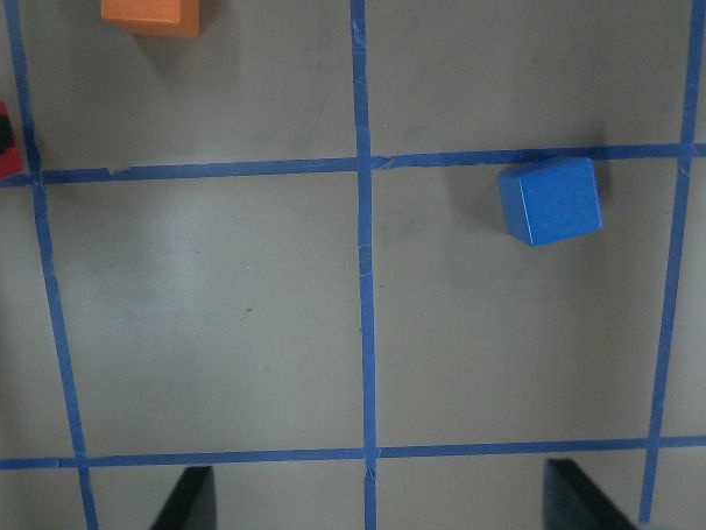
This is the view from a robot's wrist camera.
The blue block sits 25.7 cm from the gripper's fingertips.
